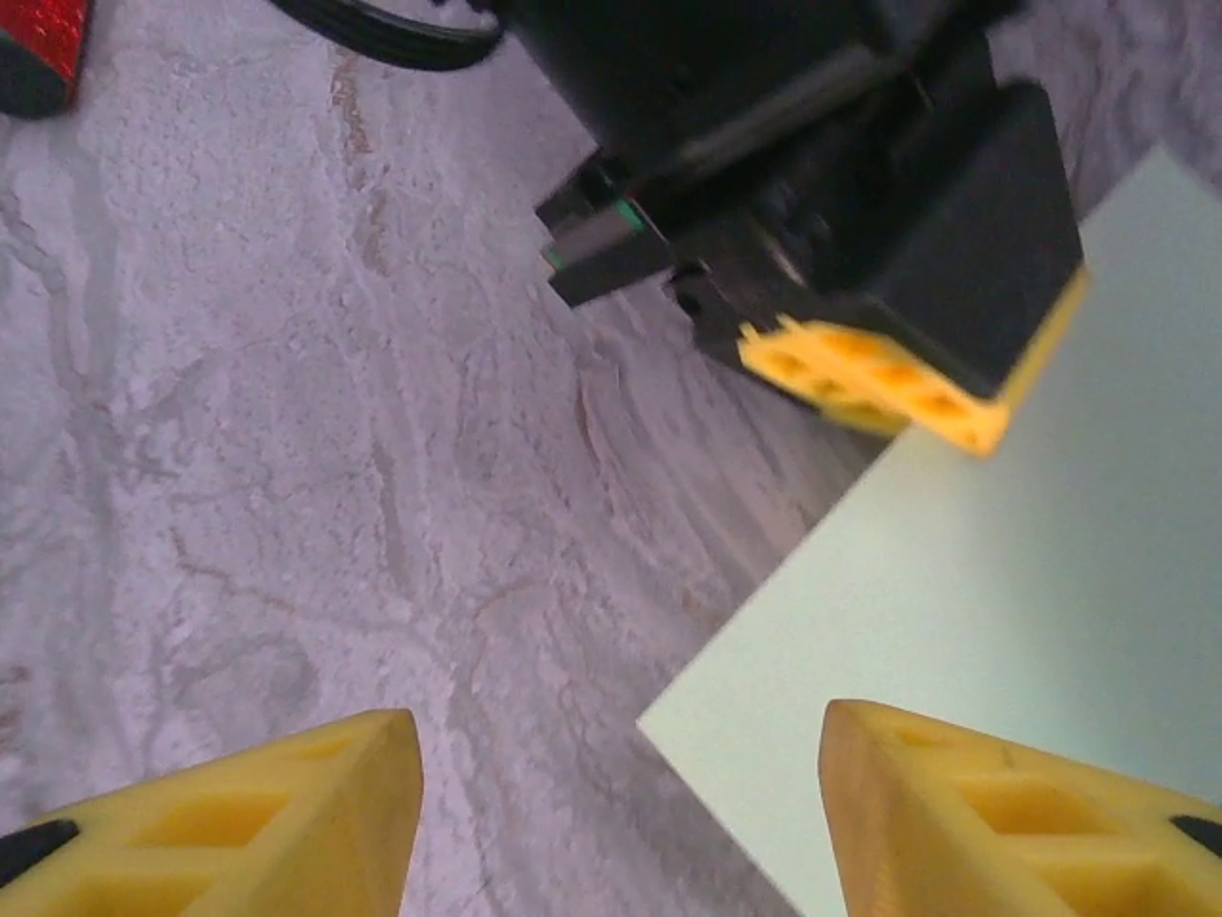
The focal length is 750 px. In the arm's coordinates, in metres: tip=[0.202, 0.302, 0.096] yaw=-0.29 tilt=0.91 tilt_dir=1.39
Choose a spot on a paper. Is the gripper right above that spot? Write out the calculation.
Paper: pixel (1032, 595)
Spot straight below the gripper: (671, 779)
Offset right in the image ≈ 0.084 m
Offset up in the image ≈ 0.037 m
Image right, in the arm's axes = (cos(yaw), sin(yaw)) = (cos(-0.29), sin(-0.29)) = (0.958, -0.286)
Image up, in the arm's axes = (-sin(yaw), cos(yaw)) = (0.286, 0.958)
Move = offset right × image right + offset up × image up = 0.084 × (0.958, -0.286) + 0.037 × (0.286, 0.958) = (0.091, 0.011) m
New position = tip + move = (0.202, 0.302) + (0.091, 0.011) = (0.293, 0.313) m
Length of the move = √(0.091² + 0.011²) = 0.092 m
Lined up (within 0.02 m)? 0.092 ≥ 0.02, so no
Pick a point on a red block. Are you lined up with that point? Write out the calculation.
Red block: pixel (39, 39)
Spot straight below the gripper: (671, 779)
Offset right in the image ≈ -0.212 m
Offset up in the image ≈ 0.248 m
Image right, in the arm's axes = (cos(yaw), sin(yaw)) = (cos(-0.29), sin(-0.29)) = (0.958, -0.286)
Image up, in the arm's axes = (-sin(yaw), cos(yaw)) = (0.286, 0.958)
Move = offset right × image right + offset up × image up = -0.212 × (0.958, -0.286) + 0.248 × (0.286, 0.958) = (-0.132, 0.298) m
New position = tip + move = (0.202, 0.302) + (-0.132, 0.298) = (0.070, 0.600) m
Length of the move = √((-0.132)² + 0.298²) = 0.326 m
Lined up (within 0.02 m)? 0.326 ≥ 0.02, so no
